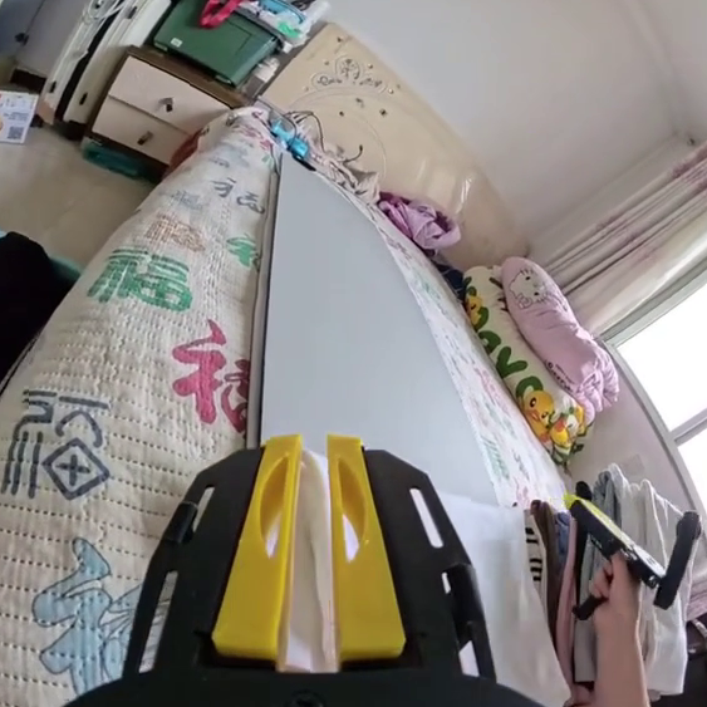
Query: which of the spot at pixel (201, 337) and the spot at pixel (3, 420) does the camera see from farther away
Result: the spot at pixel (201, 337)
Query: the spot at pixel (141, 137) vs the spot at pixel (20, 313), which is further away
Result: the spot at pixel (141, 137)
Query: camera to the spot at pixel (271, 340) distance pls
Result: 33.9 cm
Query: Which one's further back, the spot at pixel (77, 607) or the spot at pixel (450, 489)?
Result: the spot at pixel (450, 489)
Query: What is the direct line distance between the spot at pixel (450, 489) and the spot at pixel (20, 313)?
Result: 61.5 cm
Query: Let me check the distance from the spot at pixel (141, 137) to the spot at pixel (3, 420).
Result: 155.3 cm
